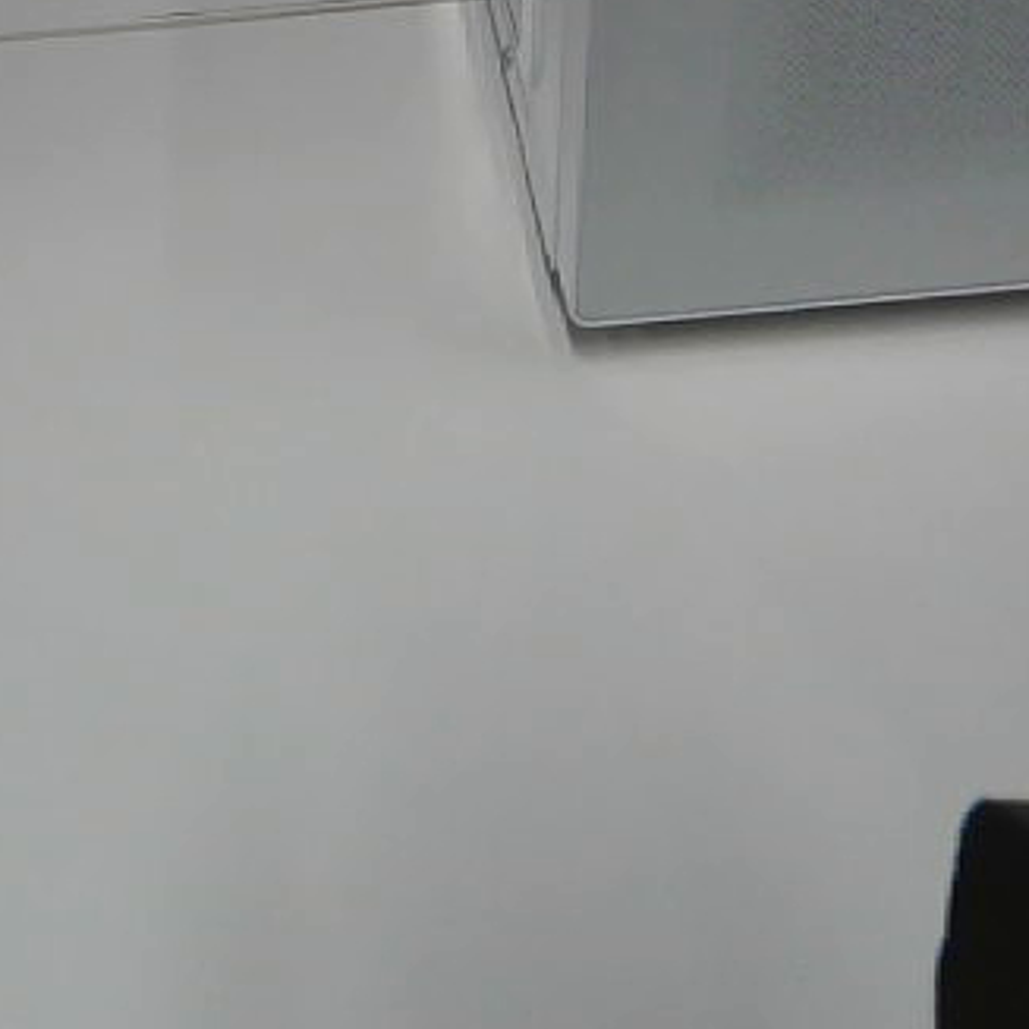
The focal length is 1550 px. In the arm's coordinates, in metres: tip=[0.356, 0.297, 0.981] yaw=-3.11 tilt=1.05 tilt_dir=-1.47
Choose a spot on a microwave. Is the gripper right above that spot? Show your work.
Microwave: pixel (822, 64)
Going straight down, the gripper lands: below the image
Offset right in the image ~ 0.129 m
Offset up in the image ~ 0.332 m
Image right, in the arm's axes = (cos(yaw), sin(yaw)) = (cos(-3.11), sin(-3.11)) = (-1.000, -0.032)
Image up, in the arm's axes = (-sin(yaw), cos(yaw)) = (0.032, -1.000)
Move = offset right * image right + offset up * image up = 0.129 * (-1.000, -0.032) + 0.332 * (0.032, -1.000) = (-0.118, -0.336) m
New position = tip + move = (0.356, 0.297) + (-0.118, -0.336) = (0.238, -0.039) m
Distance to move = sqrt((-0.118)**2 + (-0.336)**2) = 0.356 m
Lined up (within 0.02 m)? 0.356 >= 0.02, so no
